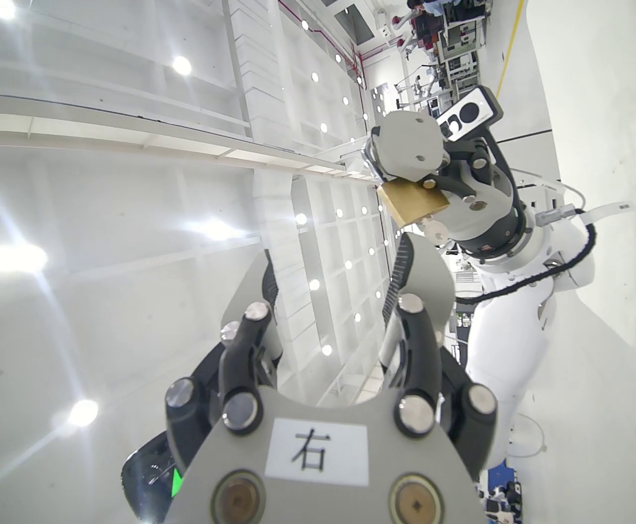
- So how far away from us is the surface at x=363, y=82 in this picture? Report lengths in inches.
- 266.9 in
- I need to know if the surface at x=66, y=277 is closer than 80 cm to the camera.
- no
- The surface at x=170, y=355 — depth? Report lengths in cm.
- 276.4 cm
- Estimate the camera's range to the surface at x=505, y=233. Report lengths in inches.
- 8.5 in
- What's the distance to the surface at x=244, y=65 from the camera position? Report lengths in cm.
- 376.8 cm
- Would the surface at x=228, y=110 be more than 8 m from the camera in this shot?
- no
